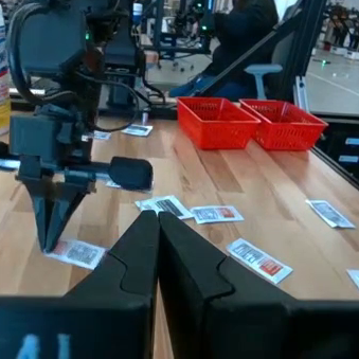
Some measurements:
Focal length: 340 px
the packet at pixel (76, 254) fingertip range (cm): 25.3
